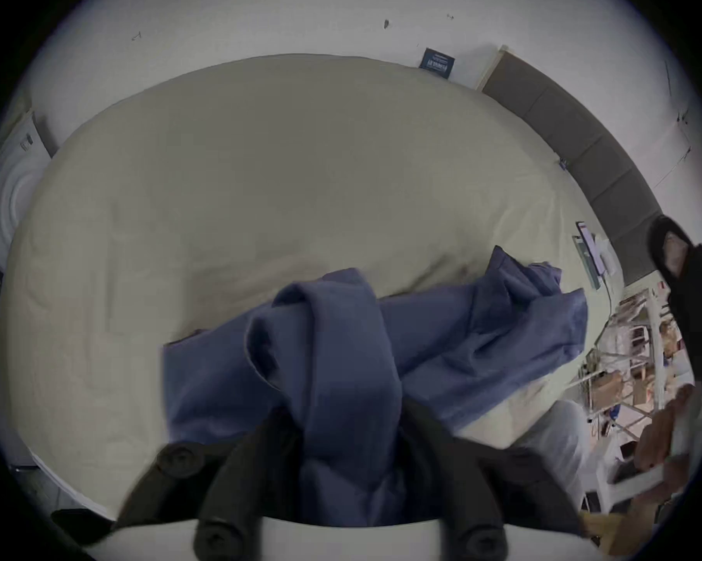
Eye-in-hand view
Of the point at [473, 236] and the point at [501, 179], the one with the larger depth is the point at [501, 179].
The distance of the point at [473, 236] from the point at [341, 456] is about 25.6 centimetres.
The vector from the point at [202, 289] to the point at [425, 263] has a length of 20.2 centimetres.
The camera depth at the point at [386, 212] is 21.7 centimetres.
Between the point at [341, 456] and the point at [202, 289], the one lying at greater depth is the point at [202, 289].
From the viewpoint of this photo, the point at [425, 263] is 20.5 centimetres away.
Seen from the camera, the point at [533, 243] lies at a depth of 26.8 centimetres.
